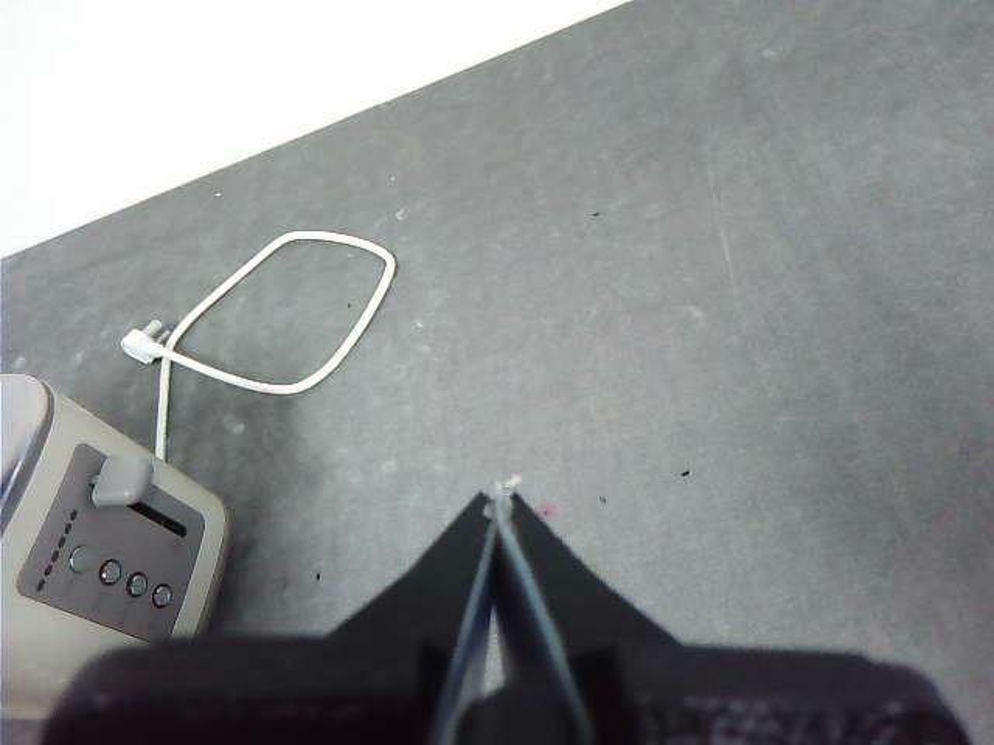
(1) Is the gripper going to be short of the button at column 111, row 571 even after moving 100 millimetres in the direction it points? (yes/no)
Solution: yes
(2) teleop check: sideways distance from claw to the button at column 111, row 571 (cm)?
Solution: left: 21.4
